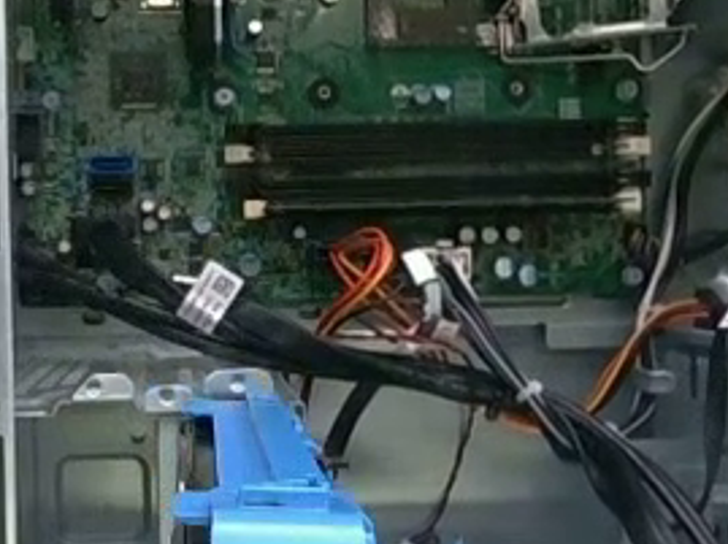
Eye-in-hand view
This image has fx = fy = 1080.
Question: Is the gap between the camera and the grey bay floor located at 96,480 smaller than 0.17m? Return a boolean.
Answer: False

Question: Is the gap between the camera and the point at 415,483 smaller than 0.68m? Return a boolean.
Answer: True

Question: Is the gap between the camera and the point at 58,399 smaller than 0.2m? Return a boolean.
Answer: False

Question: Is the gap between the camera and the point at 431,385 smaller than 0.3m? Return a boolean.
Answer: False

